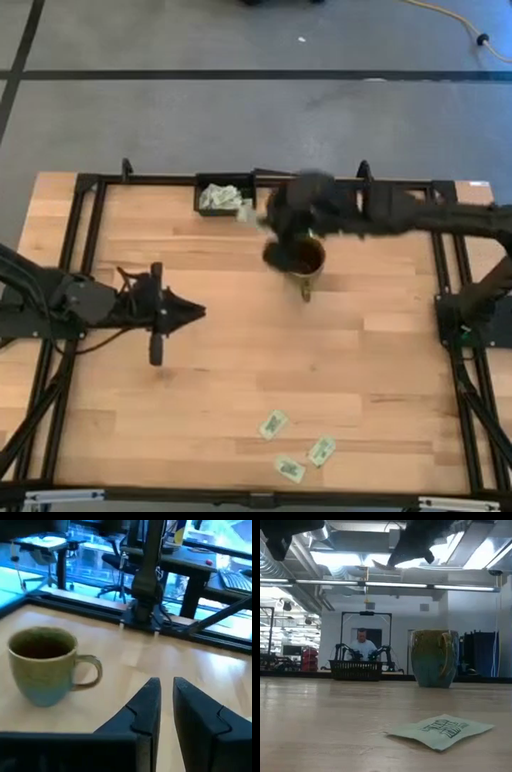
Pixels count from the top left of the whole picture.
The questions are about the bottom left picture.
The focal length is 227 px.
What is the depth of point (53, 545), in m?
1.78
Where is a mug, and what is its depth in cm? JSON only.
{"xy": [43, 663], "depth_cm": 31.3}
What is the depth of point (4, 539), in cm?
19.1
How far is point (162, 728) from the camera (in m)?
0.39
